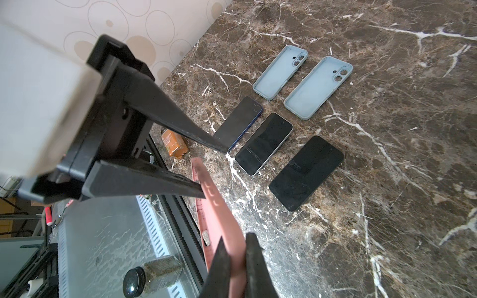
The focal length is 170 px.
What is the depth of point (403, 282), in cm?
23.9
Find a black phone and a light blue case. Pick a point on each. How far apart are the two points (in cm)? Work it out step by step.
Black phone: pixel (246, 113), depth ≈ 44.4 cm
Light blue case: pixel (322, 82), depth ≈ 38.8 cm
Offset across the image ≈ 18.3 cm
Depth offset = 44.4 − 38.8 = 5.6 cm
Distance = √(offset across the image² + depth offset²) = √(18.3² + 5.6²) = 19.1 cm
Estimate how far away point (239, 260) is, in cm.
7.5
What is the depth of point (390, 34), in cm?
36.1
